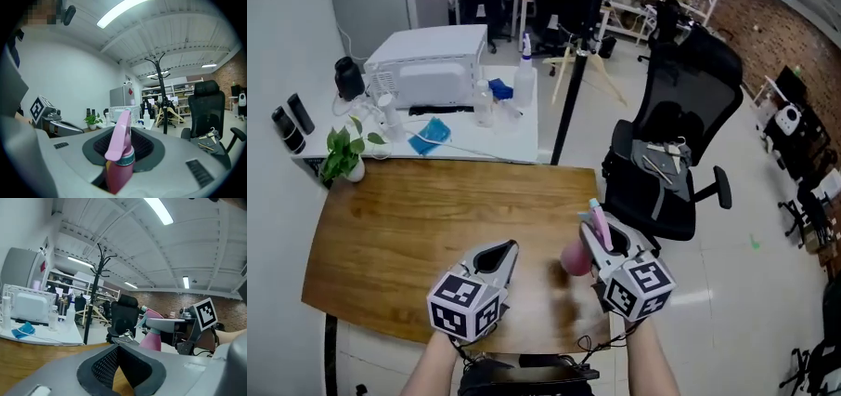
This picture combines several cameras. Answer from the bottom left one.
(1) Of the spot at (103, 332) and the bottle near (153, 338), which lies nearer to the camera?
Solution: the bottle near (153, 338)
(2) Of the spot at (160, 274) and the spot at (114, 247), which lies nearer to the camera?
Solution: the spot at (114, 247)
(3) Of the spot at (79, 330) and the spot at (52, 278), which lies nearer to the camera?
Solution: the spot at (79, 330)
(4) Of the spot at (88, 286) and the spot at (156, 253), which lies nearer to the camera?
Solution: the spot at (156, 253)
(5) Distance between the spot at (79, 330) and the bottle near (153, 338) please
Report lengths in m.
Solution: roughly 2.34 meters
